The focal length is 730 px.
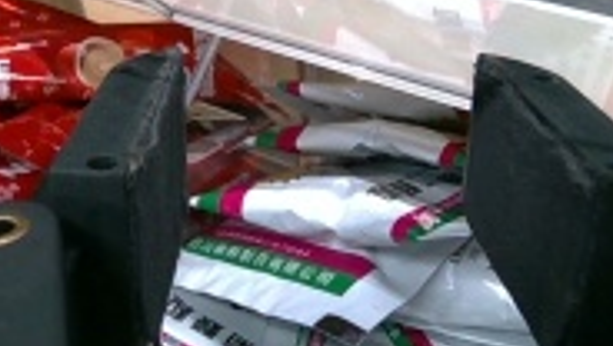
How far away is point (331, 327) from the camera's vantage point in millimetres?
156

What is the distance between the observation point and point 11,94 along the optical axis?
0.657 feet

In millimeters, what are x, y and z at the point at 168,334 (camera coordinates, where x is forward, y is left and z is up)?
(179, 34, -39)

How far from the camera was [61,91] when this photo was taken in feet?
0.665

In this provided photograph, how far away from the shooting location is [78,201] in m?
0.071

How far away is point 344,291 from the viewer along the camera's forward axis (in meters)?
0.160

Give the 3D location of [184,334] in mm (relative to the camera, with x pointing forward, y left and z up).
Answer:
(180, 30, -39)

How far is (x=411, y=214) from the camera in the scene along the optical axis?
16.1 centimetres

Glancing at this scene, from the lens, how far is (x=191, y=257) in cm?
19.2

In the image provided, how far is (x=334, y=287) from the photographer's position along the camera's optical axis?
16.3 centimetres

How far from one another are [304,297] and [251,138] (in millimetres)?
60

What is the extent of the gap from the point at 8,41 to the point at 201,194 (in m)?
0.074

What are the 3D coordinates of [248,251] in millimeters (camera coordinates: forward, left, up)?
(184, 15, -19)

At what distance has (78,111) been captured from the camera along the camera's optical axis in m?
0.198
